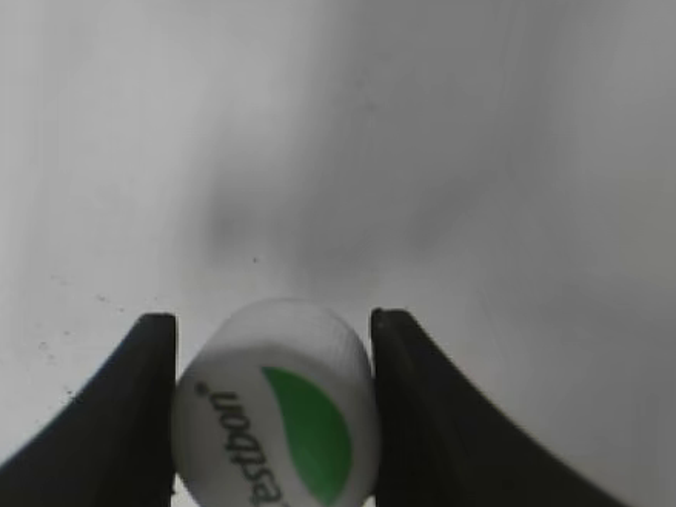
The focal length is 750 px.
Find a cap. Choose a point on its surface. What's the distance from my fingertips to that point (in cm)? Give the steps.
Where the fingertips would meet: pixel (276, 373), depth ≈ 12.1 cm
Cap: pixel (277, 419), depth ≈ 9.9 cm
Forward = object depth − fingertip depth = 9.9 − 12.1 = -2.2 cm
Right of the fingertips ≈ 0.0 cm
Down from the fingertips ≈ 0.1 cm
Straight-line distance = √(forward² + right² + down²) = √((-2.2)² + 0.0² + 0.1²) = 2.2 cm
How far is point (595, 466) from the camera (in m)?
0.147
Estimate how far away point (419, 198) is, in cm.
13.8
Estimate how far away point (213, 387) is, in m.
0.101
